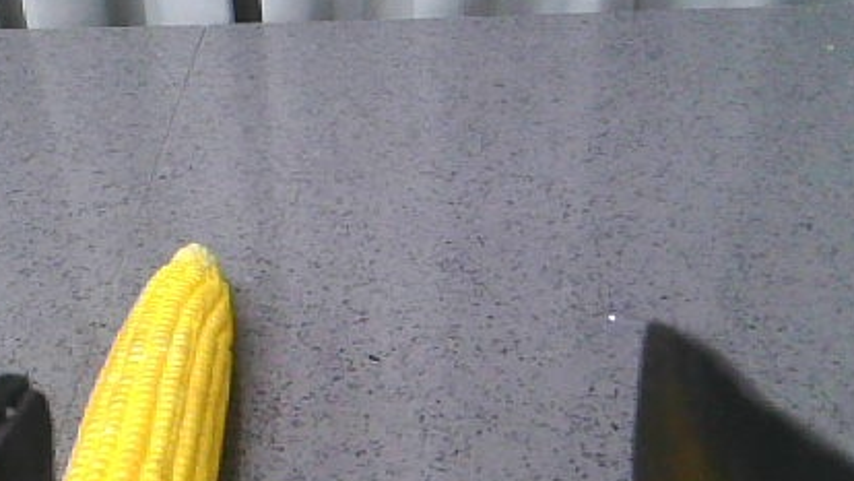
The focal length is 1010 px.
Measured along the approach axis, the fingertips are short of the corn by 18.4 centimeters.
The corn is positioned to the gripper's left.
